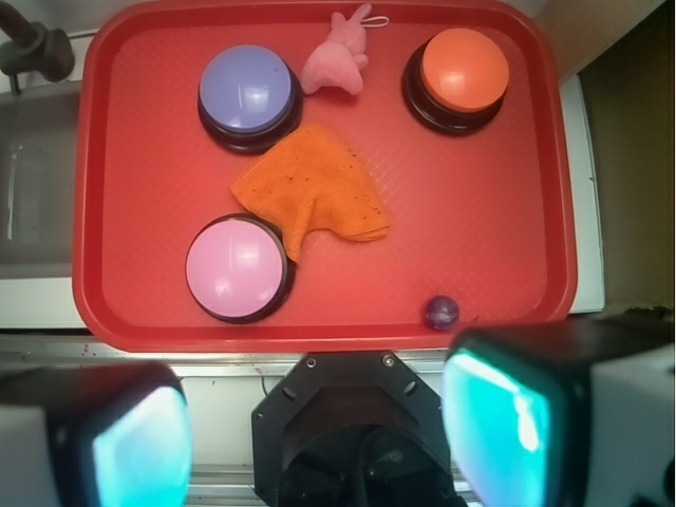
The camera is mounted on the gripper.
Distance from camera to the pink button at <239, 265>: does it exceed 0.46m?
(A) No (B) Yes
(A) No

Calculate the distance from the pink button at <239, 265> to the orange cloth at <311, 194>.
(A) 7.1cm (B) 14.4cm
(A) 7.1cm

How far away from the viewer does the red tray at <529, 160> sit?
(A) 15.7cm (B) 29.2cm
(B) 29.2cm

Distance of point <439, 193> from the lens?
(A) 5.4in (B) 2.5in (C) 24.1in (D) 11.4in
(D) 11.4in

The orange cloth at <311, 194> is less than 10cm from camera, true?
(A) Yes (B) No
(B) No

